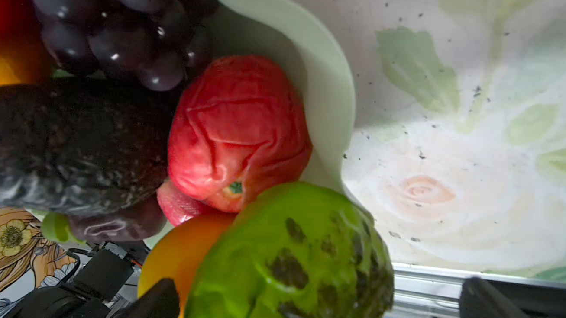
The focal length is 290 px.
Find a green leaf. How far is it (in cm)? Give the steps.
Location: (415, 68)
Endpoints: (390, 29), (446, 113)
Size in pixels = sqrt((446 - 390)^2 + (113 - 29)^2) = 101 px
Actual size: about 4.9 cm
Depth = focal length * actual size / size in pixels = 290 * 4.9 / 101 = 14.1 cm
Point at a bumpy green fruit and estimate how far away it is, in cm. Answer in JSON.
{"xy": [291, 297], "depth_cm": 8.0}
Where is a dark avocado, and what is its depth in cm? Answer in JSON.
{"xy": [60, 146], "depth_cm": 9.9}
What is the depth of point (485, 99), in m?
0.14
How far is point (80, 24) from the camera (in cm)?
9.6
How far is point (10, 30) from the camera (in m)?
0.11
